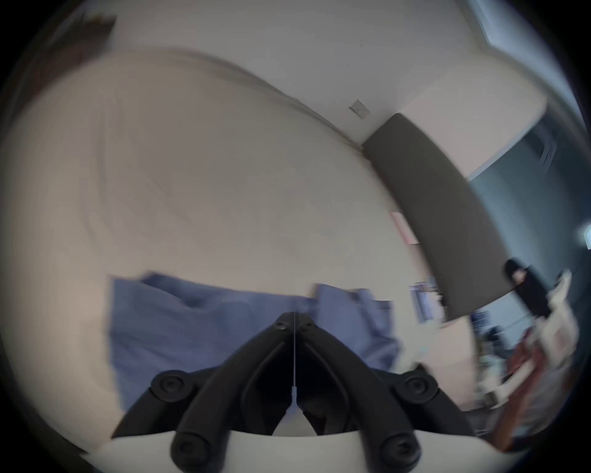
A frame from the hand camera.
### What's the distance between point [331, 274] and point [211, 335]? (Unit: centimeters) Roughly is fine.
24 cm.

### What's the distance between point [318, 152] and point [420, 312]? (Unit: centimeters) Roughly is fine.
72 cm.

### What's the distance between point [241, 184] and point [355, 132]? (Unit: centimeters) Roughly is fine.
142 cm.

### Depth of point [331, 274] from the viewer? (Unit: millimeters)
324 mm.

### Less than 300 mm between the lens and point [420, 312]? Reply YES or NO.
NO.

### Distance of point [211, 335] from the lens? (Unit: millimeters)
151 mm.

